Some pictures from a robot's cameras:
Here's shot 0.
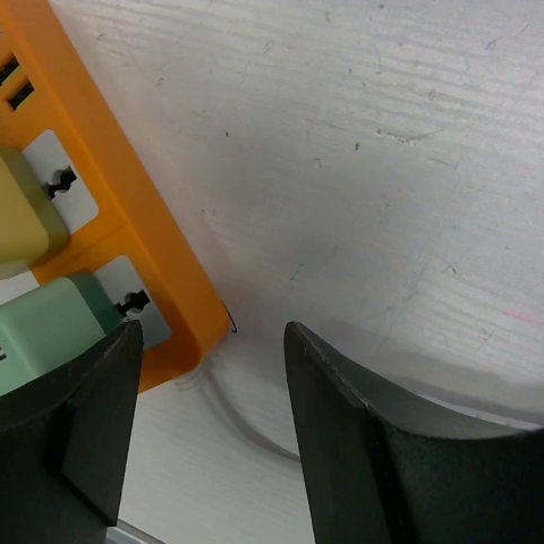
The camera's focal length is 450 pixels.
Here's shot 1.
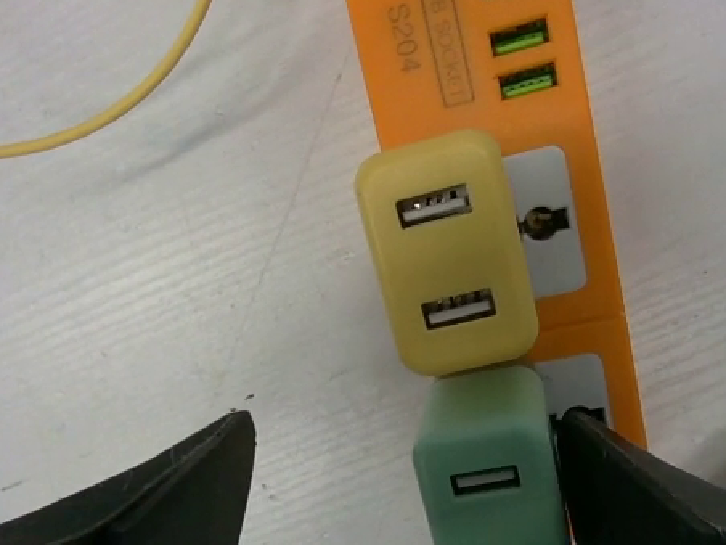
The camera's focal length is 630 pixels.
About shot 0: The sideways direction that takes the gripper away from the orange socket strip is right.
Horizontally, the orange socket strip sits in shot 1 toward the right.
